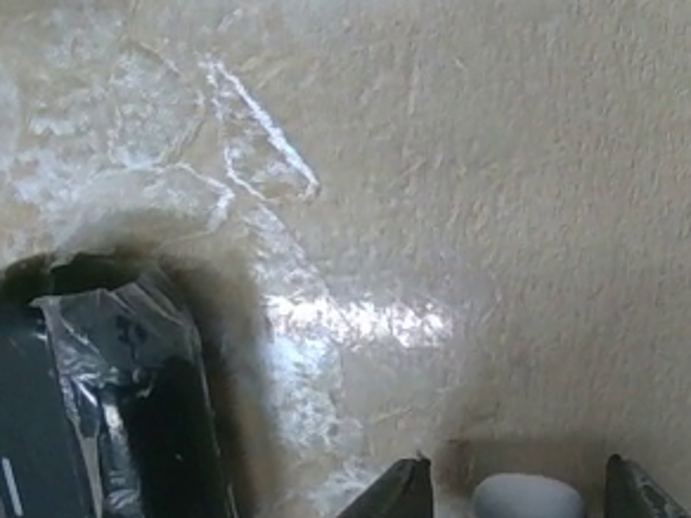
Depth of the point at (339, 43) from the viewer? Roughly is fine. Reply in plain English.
The point at (339, 43) has a depth from the camera of 14 cm.
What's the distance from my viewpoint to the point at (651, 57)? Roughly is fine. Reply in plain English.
The estimated depth of the point at (651, 57) from the camera is 13 cm.
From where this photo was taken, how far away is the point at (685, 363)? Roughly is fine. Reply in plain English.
Measured from the camera, the point at (685, 363) is 14 cm away.
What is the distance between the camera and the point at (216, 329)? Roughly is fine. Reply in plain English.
Seen from the camera, the point at (216, 329) lies at a depth of 16 cm.
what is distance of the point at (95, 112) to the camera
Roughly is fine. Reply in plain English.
The point at (95, 112) has a depth from the camera of 16 cm.
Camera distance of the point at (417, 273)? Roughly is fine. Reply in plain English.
The point at (417, 273) appears at a camera distance of 15 cm.
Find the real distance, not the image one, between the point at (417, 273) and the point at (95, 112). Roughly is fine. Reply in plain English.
The Euclidean distance from the point at (417, 273) to the point at (95, 112) measures 6 cm.
